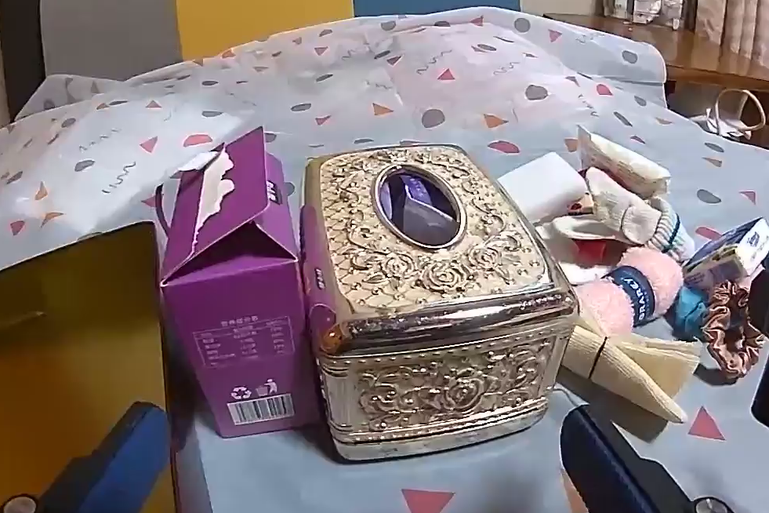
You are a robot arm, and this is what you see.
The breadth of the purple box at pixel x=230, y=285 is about 6.0 cm.
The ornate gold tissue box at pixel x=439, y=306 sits 19.5 cm from the camera.
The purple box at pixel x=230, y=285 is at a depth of 19.5 cm.
